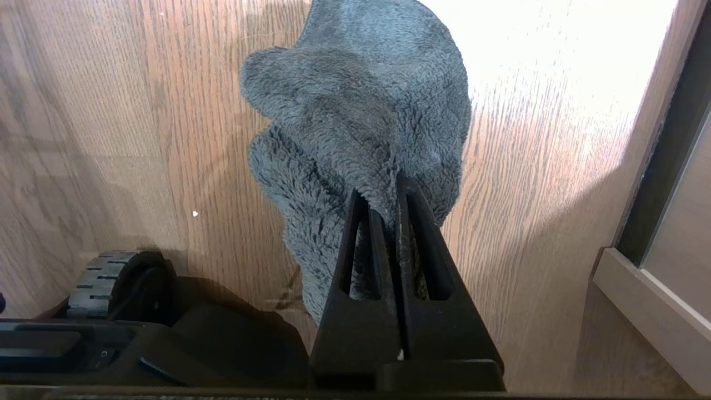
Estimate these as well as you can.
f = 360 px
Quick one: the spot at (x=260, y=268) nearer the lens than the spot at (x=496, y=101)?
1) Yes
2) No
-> 2) No
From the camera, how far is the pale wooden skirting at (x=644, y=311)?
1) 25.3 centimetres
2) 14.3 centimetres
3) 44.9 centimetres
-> 3) 44.9 centimetres
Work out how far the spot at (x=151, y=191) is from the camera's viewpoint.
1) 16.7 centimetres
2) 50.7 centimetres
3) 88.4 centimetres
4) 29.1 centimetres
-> 2) 50.7 centimetres
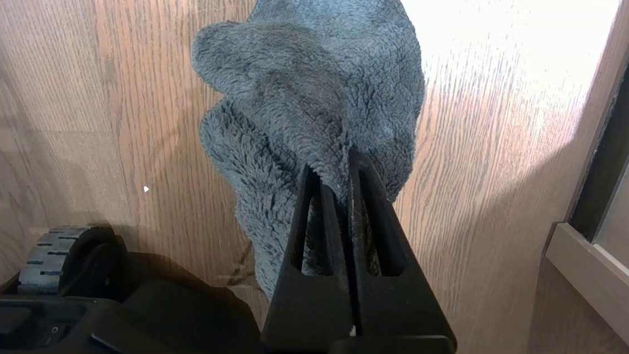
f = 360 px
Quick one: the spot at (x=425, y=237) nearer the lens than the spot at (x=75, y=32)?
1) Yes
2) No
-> 2) No
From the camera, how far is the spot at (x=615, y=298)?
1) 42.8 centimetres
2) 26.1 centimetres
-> 1) 42.8 centimetres
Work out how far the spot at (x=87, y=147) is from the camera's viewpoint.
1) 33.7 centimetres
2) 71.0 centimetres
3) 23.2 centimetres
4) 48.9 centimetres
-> 4) 48.9 centimetres
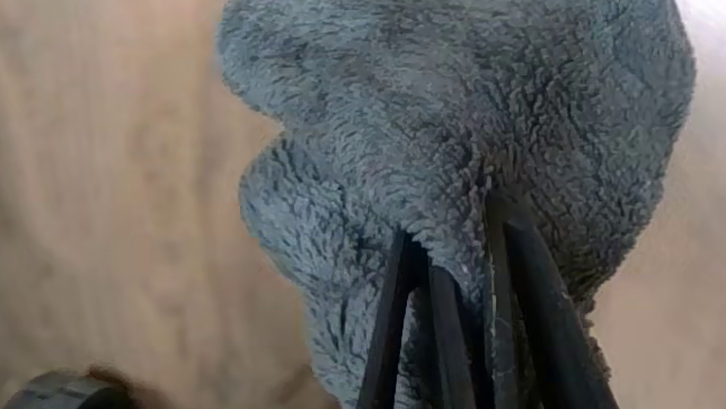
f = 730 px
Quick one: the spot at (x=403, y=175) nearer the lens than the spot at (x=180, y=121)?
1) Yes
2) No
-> 1) Yes
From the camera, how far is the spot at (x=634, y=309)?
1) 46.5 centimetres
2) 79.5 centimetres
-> 1) 46.5 centimetres
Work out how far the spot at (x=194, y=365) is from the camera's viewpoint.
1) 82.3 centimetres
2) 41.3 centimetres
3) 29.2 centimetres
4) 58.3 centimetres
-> 4) 58.3 centimetres
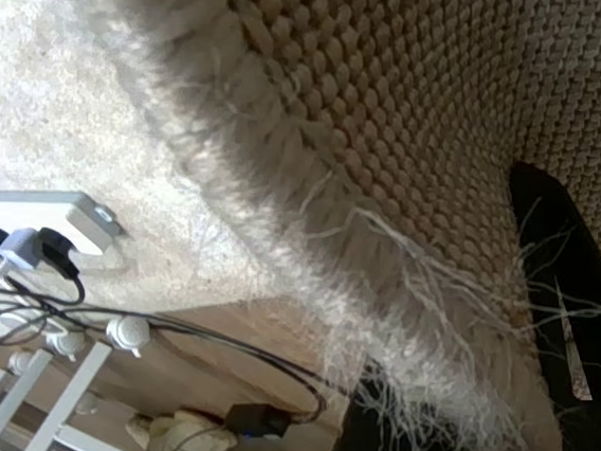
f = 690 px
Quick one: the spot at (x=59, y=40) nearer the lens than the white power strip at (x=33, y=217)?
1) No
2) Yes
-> 2) Yes
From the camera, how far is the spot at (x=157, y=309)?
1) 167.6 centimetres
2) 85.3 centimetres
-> 2) 85.3 centimetres
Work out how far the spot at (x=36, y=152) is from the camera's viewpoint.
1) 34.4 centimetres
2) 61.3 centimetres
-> 2) 61.3 centimetres
